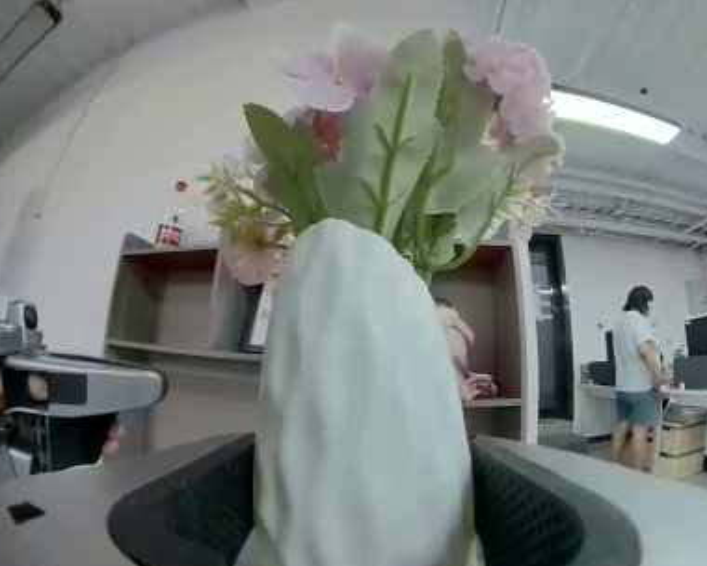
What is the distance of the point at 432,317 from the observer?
0.315 ft

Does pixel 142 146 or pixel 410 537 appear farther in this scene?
pixel 142 146

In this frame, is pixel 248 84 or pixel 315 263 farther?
pixel 248 84

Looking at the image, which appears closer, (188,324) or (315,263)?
(315,263)

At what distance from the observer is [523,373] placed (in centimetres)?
40.0

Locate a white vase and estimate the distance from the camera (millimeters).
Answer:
(360,471), 71 millimeters

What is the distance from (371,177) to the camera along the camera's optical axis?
0.103 meters

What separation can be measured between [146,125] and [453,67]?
1166mm

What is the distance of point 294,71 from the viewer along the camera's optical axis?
0.333 ft

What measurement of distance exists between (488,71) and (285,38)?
45.81 inches

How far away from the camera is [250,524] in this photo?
3.19 inches

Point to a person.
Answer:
(637, 369)

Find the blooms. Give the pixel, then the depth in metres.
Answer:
(402, 127), 0.098 metres

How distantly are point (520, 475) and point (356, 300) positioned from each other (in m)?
0.072

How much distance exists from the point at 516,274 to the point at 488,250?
0.092 m

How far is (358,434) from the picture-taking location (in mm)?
75

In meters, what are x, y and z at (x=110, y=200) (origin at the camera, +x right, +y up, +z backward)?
(-0.801, 0.279, -0.749)

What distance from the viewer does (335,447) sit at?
0.243 ft

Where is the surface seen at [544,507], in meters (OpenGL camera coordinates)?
(0.049, -0.057, -0.051)

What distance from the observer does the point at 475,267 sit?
0.595 meters
